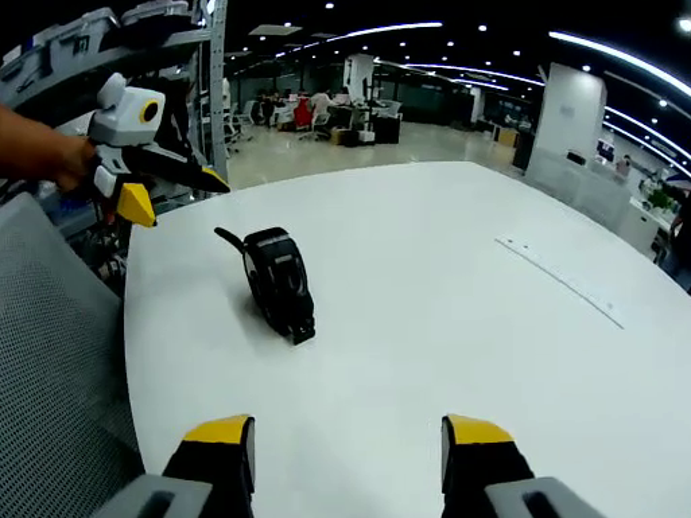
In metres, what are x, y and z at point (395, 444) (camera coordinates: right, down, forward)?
(0.038, 0.140, 0.180)

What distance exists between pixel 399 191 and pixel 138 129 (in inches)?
21.20

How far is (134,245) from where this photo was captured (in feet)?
1.356

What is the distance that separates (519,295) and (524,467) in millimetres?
337

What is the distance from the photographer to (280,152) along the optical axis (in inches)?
164.30

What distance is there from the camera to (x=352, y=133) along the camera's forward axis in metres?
4.567

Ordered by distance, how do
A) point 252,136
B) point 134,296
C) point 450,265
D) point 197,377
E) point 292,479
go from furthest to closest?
point 252,136
point 450,265
point 134,296
point 197,377
point 292,479

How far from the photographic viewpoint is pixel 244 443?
7.6 cm

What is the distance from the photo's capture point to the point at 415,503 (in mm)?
138

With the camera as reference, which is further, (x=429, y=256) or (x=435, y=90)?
(x=435, y=90)

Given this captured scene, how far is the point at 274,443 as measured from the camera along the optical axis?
0.577ft

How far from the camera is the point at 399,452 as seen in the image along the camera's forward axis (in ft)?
0.569

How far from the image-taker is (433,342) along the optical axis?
27.0cm

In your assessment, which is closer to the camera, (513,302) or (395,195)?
(513,302)

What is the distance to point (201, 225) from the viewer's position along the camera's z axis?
46.9cm

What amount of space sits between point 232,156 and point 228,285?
4450 mm

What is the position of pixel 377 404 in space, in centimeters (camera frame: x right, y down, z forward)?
(2.6, 11.9, 21.0)

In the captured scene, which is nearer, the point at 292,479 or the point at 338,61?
the point at 292,479

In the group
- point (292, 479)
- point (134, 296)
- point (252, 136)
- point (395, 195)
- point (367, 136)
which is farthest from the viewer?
point (252, 136)

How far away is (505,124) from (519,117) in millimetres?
387

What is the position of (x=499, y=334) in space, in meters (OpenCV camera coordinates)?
(0.173, 0.082, 0.279)

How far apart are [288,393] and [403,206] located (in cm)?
43.9

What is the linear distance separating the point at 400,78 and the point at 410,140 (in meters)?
1.743
